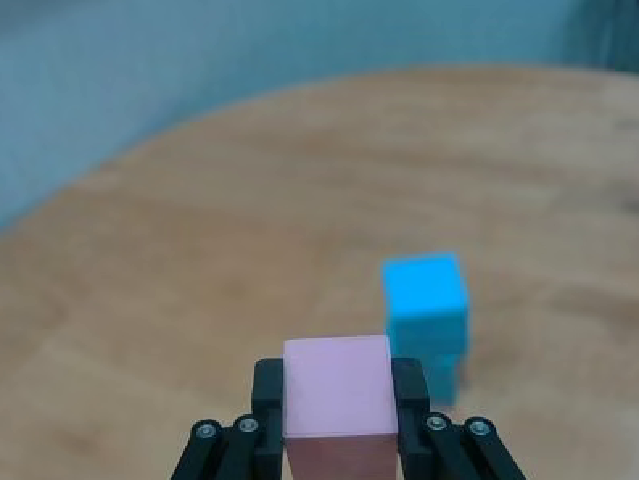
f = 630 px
is the spot at pixel [409, 134] further away than 30 cm from cam
(yes/no) Yes
is the spot at pixel [567, 426] further away than 16 cm from cam
(yes/no) Yes
is the spot at pixel [596, 95] further away than 20 cm from cam
(yes/no) Yes
is the spot at pixel [166, 463] further away than 50 cm from cam
(yes/no) No
is the spot at pixel [417, 18] further away than 98 cm from cam
(yes/no) No
is the spot at pixel [119, 78] further away than 95 cm from cam
(yes/no) No
What distance separates the spot at pixel [367, 31] from the camera? No need to be exact. Answer in a sentence. It's roughly 69 cm from the lens.
